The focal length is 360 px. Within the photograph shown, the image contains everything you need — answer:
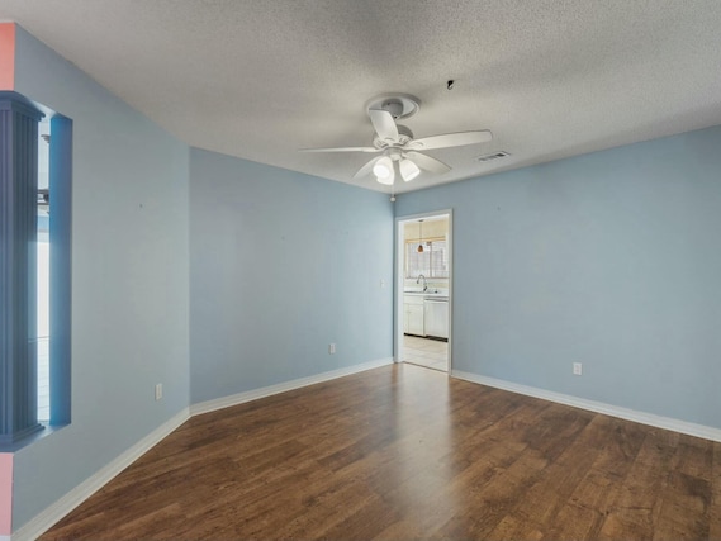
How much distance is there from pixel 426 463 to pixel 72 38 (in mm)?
3206

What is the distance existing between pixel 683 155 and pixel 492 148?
1.51 meters

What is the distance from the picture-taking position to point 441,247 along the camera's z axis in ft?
25.0

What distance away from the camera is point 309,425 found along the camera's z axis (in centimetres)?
317

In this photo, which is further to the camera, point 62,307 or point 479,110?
point 479,110

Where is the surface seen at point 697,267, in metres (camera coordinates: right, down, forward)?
(2.72, -0.02, 2.86)

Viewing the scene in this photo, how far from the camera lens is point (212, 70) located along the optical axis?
6.88ft

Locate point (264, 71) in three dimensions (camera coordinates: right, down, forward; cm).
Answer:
(-55, -114, 209)

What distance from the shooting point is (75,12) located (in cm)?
165

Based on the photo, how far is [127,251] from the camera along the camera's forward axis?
8.36ft

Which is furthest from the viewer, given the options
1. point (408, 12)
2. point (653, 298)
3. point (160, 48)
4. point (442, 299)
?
point (442, 299)

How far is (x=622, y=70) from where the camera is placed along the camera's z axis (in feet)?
6.66

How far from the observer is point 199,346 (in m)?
3.46

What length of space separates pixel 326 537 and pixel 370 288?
3.44 metres

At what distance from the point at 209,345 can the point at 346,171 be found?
7.69ft

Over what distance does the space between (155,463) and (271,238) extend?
228 centimetres

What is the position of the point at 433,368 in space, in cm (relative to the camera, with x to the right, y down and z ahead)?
(102, 135, 500)

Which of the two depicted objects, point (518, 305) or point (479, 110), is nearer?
point (479, 110)

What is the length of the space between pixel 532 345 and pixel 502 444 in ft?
4.78

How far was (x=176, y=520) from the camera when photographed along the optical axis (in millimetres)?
1960

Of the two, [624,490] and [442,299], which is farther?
[442,299]

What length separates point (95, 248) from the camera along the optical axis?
2276 millimetres

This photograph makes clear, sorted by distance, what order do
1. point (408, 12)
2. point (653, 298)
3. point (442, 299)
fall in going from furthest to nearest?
point (442, 299), point (653, 298), point (408, 12)
